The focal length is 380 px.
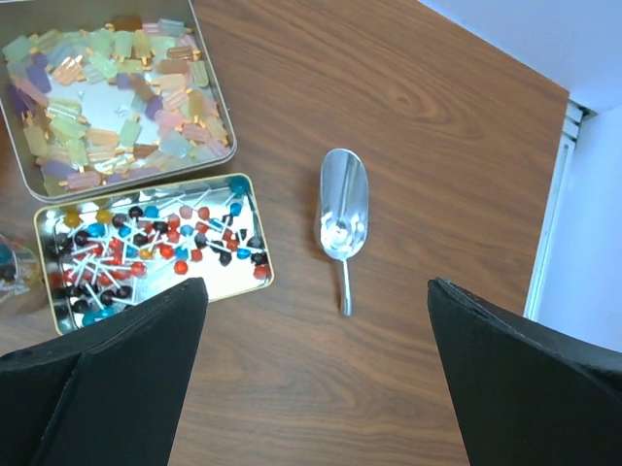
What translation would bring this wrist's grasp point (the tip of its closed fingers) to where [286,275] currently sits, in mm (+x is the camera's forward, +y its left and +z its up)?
(277, 35, -22)

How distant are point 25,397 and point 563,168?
693mm

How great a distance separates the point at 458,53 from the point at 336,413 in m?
0.500

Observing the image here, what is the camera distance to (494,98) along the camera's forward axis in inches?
21.34

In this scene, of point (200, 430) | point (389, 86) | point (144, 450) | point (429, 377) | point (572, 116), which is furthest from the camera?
point (572, 116)

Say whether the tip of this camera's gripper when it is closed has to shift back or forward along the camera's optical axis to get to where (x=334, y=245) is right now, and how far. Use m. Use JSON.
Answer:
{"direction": "forward", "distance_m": 0.255}

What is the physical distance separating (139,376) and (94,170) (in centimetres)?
34.7

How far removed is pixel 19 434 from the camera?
0.197ft

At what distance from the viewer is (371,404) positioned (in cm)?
43.4

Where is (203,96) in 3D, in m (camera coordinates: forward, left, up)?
(0.414, 0.125, 0.155)

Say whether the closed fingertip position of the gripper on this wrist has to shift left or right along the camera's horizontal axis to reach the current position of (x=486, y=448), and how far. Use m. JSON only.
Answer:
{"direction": "right", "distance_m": 0.044}

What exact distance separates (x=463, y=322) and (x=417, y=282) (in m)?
0.365

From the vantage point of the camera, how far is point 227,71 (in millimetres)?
438

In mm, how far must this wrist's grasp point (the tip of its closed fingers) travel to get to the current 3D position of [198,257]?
275

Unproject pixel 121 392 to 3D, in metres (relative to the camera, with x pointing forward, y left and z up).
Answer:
(0.087, 0.045, -0.035)

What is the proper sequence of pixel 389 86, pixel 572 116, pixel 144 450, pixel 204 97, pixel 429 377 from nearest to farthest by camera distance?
pixel 144 450
pixel 204 97
pixel 429 377
pixel 389 86
pixel 572 116

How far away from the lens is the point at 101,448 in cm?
7.9

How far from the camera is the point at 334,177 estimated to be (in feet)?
1.300

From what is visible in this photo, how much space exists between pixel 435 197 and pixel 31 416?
1.587 ft

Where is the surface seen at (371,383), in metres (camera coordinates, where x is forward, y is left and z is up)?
(0.438, -0.061, -0.166)

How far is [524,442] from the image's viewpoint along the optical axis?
79mm

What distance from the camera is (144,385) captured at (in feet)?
0.320

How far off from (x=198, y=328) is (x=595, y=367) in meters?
0.118

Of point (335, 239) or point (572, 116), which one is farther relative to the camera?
point (572, 116)

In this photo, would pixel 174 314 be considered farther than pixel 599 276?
No

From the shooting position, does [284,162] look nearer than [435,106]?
Yes

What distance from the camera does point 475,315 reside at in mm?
109
